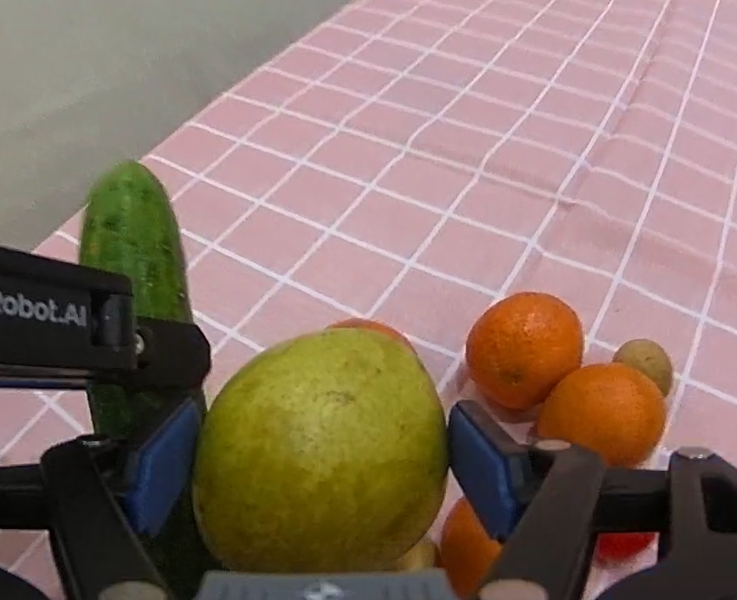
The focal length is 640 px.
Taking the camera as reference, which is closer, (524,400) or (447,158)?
(524,400)

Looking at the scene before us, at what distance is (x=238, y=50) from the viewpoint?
48.9 centimetres

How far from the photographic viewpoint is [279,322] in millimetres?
289

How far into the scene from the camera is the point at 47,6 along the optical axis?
0.554 m

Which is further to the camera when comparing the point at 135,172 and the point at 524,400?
the point at 524,400

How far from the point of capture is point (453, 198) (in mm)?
337

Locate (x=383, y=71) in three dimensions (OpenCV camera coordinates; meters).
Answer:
(0.011, -0.156, 0.427)

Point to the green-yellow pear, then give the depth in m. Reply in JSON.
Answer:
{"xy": [322, 453], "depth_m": 0.113}

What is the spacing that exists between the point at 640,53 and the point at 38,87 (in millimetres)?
471

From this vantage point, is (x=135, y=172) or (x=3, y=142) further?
(x=3, y=142)

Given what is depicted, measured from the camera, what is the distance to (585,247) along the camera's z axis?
1.012 feet

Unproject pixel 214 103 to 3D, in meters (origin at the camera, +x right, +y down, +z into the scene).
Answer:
(-0.104, -0.132, 0.416)

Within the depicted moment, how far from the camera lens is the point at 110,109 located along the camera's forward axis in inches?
16.93

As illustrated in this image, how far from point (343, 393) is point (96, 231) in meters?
0.094

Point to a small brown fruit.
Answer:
(645, 366)

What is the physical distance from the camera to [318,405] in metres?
0.118

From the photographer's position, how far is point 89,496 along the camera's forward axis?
0.248 feet

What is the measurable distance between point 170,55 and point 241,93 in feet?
0.351

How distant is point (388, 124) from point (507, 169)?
8.2 centimetres
